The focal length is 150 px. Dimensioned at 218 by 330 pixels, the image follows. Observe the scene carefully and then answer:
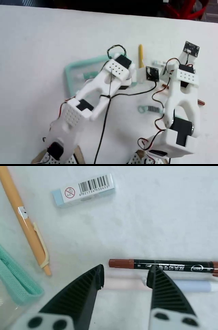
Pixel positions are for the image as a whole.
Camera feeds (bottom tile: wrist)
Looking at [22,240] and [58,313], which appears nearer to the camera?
[58,313]

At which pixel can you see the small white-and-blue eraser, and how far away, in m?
(83, 190), 0.143 m

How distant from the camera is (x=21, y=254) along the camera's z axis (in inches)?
6.84

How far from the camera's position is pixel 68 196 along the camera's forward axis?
0.145 meters

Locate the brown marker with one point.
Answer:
(163, 264)

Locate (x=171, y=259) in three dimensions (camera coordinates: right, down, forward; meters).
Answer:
(0.060, 0.012, 0.158)

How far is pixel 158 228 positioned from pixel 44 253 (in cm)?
12.2

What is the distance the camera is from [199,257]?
6.11 inches

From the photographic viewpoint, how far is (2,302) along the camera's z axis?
182mm

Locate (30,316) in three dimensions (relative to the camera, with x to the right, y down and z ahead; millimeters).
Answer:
(-40, 33, 75)

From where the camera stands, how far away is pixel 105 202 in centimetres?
15.8

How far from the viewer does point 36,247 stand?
16.1cm

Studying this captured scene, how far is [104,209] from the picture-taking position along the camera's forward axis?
0.522ft

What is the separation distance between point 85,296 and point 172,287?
56 mm

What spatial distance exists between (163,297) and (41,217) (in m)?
0.145

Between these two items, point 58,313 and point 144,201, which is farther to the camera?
point 144,201

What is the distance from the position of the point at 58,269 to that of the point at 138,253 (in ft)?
0.294

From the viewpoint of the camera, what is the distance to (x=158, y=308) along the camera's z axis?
0.082 meters
